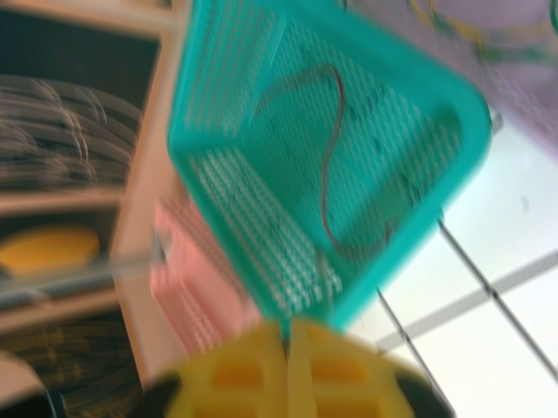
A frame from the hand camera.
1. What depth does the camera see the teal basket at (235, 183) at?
I'd say 45.5 centimetres.
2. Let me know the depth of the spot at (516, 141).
That's 25.0 centimetres.
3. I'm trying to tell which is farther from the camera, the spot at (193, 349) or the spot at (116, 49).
I think the spot at (193, 349).
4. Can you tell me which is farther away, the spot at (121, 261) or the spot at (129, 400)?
The spot at (121, 261) is the farther one.
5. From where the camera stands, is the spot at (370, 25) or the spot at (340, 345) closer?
I'd say the spot at (340, 345).
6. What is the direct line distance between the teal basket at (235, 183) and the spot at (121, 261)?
That's roughly 53.1 centimetres.
